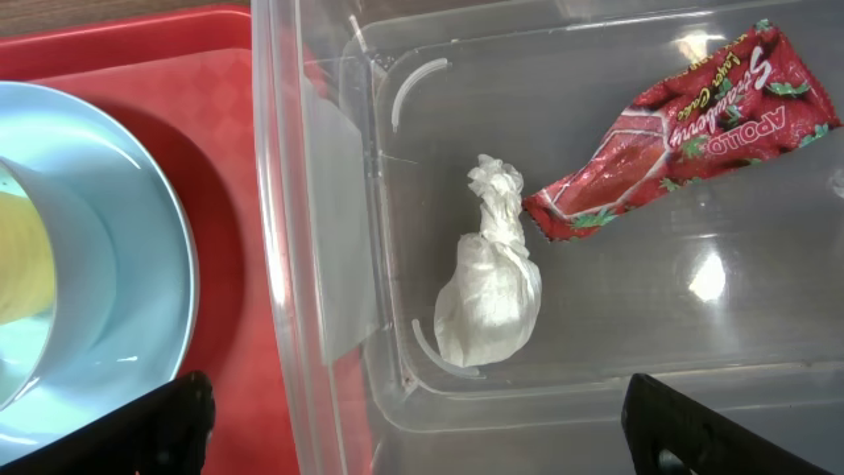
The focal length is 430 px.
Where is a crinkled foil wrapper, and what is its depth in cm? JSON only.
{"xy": [673, 126], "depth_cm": 18.2}
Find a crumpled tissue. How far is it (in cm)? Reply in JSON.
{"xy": [488, 297], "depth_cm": 16.2}
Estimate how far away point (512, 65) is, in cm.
20.2
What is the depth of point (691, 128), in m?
0.18
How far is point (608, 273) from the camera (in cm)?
19.7
